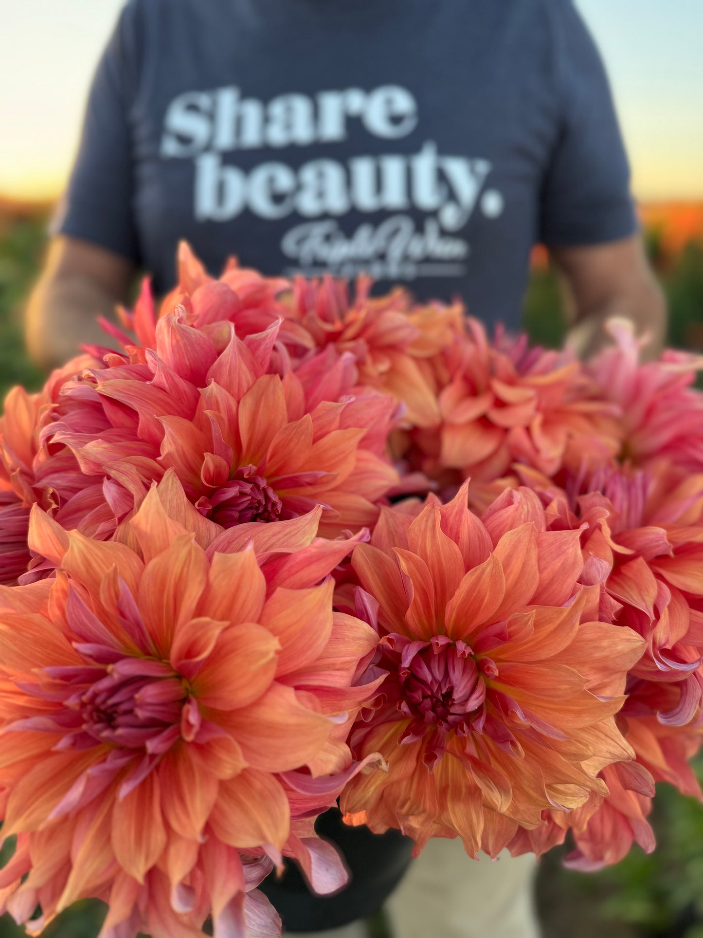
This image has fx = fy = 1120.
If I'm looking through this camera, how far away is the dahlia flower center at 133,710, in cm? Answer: 58.7
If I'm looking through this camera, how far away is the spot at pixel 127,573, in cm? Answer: 60.1
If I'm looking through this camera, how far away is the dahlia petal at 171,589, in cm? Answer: 59.8
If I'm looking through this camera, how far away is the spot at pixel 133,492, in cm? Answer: 62.0
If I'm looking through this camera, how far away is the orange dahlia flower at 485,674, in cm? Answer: 64.5
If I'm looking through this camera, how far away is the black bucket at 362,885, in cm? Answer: 79.9
